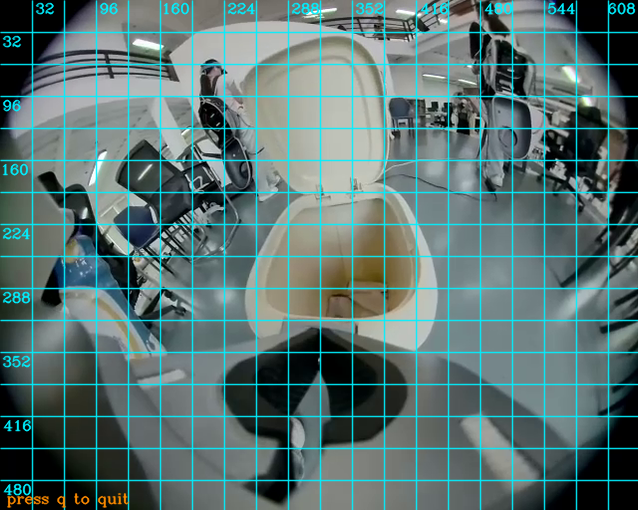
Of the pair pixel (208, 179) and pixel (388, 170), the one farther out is pixel (208, 179).
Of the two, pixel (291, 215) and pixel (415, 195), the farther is pixel (415, 195).
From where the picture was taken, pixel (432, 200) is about 80.5 centimetres away.
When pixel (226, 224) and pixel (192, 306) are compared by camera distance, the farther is pixel (226, 224).
